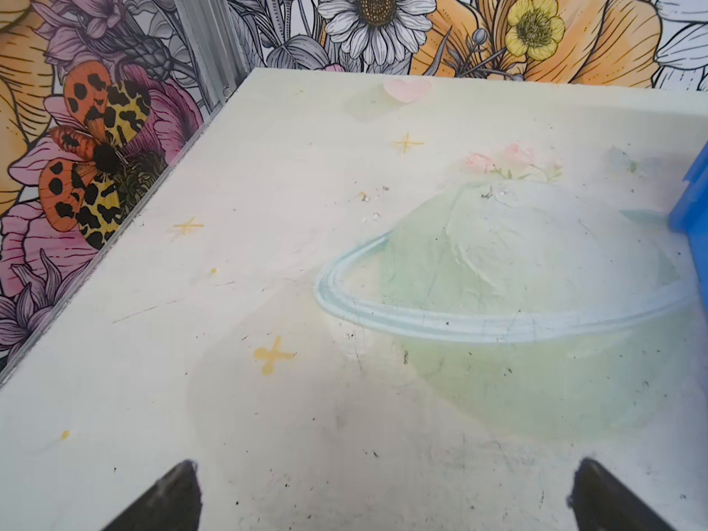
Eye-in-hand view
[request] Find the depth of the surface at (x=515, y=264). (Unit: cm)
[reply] About 25.2 cm
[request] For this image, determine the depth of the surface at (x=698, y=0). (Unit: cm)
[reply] About 32.9 cm
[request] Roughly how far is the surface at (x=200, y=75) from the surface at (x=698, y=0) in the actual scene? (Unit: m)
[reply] About 0.529 m
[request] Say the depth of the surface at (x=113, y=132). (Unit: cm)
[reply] About 37.3 cm
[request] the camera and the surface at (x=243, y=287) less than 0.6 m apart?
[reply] Yep
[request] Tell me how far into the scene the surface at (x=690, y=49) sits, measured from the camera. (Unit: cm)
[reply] About 35.6 cm
